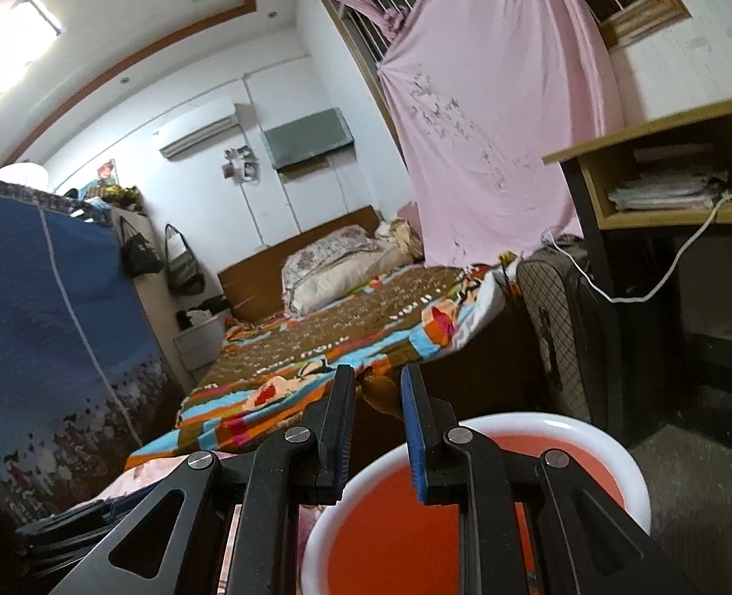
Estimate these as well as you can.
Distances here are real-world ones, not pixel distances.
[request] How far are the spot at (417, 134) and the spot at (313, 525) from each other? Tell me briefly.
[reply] That's roughly 5.5 feet.
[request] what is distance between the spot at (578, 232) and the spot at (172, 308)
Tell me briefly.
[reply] Around 8.7 feet.
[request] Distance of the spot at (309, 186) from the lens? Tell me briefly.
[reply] Approximately 8.6 feet.
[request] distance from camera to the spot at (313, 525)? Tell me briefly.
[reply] Roughly 0.8 feet from the viewpoint.
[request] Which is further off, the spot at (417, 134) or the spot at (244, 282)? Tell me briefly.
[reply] The spot at (244, 282), by depth.
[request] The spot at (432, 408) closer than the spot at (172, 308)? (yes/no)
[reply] Yes
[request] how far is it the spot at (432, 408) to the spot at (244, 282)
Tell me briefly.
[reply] 8.5 feet or so.
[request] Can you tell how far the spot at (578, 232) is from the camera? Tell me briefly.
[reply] It's 2.2 feet away.
